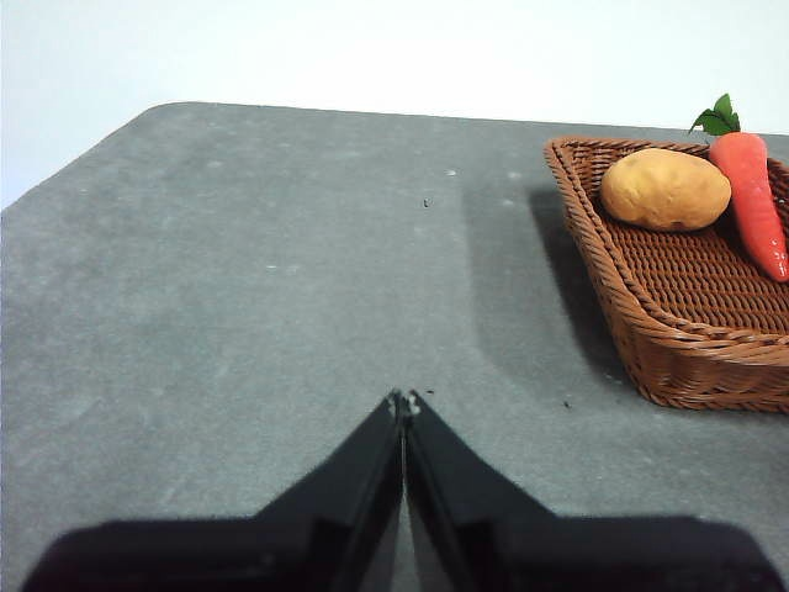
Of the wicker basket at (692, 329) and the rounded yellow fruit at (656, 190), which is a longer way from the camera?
the rounded yellow fruit
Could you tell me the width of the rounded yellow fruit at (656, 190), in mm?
61 millimeters
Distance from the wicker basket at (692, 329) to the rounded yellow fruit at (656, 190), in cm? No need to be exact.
20 centimeters
